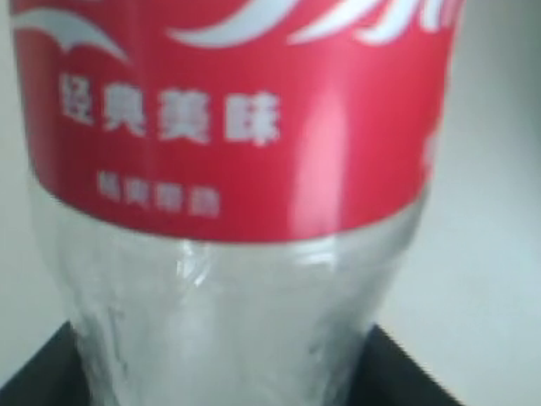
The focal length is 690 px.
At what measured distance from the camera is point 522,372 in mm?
311

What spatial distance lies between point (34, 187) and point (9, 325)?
5.6cm

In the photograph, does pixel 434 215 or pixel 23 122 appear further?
pixel 434 215

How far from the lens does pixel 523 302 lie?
0.980 ft

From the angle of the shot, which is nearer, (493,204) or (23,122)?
(23,122)

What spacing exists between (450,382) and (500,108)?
0.12m

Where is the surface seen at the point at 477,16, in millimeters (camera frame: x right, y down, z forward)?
(73, -67, 253)

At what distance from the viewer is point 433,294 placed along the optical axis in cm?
28.9

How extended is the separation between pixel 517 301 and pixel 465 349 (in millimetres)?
29

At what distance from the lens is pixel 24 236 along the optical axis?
9.76 inches

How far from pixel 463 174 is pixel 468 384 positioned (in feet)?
0.31

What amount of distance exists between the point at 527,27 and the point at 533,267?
9.7 cm

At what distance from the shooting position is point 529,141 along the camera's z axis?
0.902 feet

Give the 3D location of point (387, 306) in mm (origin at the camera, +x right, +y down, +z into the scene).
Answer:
(47, 42, 288)

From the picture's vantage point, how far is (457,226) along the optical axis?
281 mm

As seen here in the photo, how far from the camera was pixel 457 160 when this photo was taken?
0.27 m

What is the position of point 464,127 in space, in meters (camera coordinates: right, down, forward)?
(0.072, -0.029, 0.266)

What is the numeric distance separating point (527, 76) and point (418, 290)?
0.09 meters

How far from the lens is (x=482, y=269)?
0.29 meters

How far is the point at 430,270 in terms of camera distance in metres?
0.28
